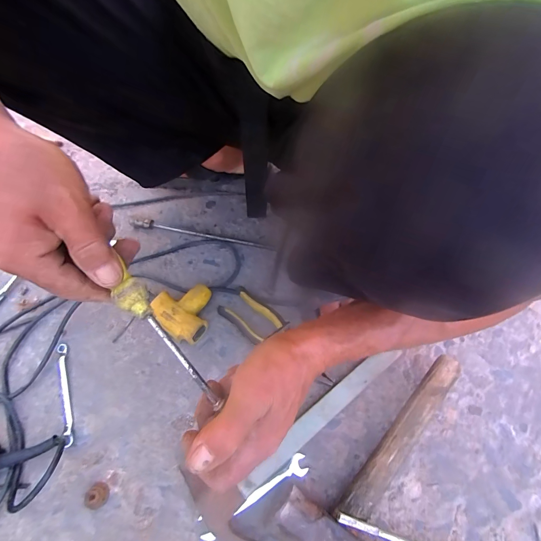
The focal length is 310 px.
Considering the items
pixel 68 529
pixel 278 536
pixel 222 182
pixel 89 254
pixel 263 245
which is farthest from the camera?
pixel 222 182

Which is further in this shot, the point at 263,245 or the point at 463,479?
the point at 263,245

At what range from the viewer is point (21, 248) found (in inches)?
7.42

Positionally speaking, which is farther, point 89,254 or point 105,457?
point 105,457

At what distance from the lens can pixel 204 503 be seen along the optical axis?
0.341m

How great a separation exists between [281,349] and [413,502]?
31.2 centimetres

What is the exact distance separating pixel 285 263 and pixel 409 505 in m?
0.367

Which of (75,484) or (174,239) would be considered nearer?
(75,484)

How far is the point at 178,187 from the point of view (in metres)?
0.616

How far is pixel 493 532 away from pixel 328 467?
0.204m

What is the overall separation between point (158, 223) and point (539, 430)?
66.5 centimetres

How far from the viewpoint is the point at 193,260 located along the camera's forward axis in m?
0.533

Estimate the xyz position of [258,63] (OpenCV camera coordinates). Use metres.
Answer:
(-0.008, -0.141, 0.208)

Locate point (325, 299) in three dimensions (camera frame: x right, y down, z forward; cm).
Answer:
(8.3, 4.3, 46.0)

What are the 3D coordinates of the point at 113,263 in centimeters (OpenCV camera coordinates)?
(-11.2, -0.5, 21.7)

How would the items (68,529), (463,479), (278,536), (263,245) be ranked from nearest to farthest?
(278,536) < (68,529) < (463,479) < (263,245)

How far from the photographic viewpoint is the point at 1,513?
1.148 ft

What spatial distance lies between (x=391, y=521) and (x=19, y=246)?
1.543ft

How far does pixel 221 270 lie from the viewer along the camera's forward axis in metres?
0.521

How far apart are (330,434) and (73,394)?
1.163 feet

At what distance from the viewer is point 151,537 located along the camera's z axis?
0.351m

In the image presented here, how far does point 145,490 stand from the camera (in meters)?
0.372

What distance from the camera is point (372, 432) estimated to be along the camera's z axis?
0.412 metres
